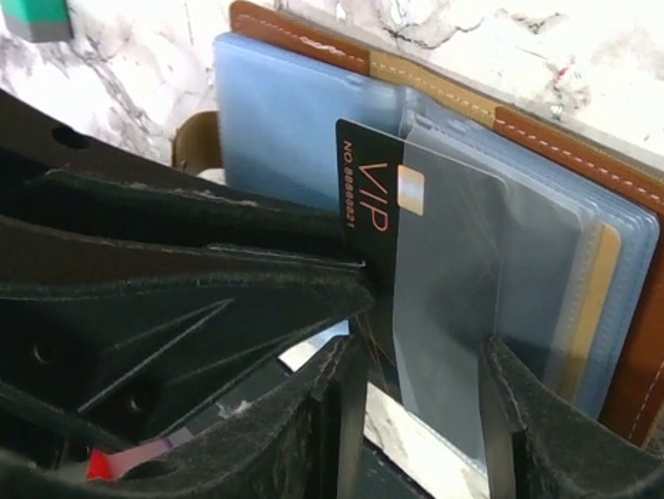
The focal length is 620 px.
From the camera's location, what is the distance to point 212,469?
7.5 cm

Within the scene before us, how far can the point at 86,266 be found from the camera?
5.76 inches

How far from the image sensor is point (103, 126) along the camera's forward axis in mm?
371

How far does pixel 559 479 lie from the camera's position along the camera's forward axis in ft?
0.20

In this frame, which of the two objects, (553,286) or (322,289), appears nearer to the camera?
(553,286)

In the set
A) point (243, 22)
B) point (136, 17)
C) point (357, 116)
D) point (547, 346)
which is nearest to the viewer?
point (547, 346)

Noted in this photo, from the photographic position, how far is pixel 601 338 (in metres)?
0.12

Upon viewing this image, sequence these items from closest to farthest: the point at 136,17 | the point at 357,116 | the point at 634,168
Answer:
the point at 634,168 → the point at 357,116 → the point at 136,17

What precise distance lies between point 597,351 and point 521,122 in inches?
1.97

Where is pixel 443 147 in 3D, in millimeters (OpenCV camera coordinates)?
(25, -23, 138)

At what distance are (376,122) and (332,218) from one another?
0.03 metres

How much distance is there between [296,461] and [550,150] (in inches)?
3.08

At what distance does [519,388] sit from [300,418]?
1.42 inches

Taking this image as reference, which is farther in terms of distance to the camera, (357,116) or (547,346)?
(357,116)

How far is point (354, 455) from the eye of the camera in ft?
0.44

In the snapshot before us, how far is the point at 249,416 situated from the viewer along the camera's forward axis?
0.10 meters

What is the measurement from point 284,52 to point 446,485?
14.3 cm

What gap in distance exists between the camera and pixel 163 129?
0.987 feet

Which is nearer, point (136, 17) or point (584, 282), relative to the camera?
point (584, 282)

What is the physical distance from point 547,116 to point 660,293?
0.04 metres

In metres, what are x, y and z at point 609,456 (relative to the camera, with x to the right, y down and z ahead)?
(0.033, 0.025, 0.070)

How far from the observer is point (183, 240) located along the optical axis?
0.17 meters

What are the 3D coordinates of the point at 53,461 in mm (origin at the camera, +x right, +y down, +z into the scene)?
(-71, 55, 174)
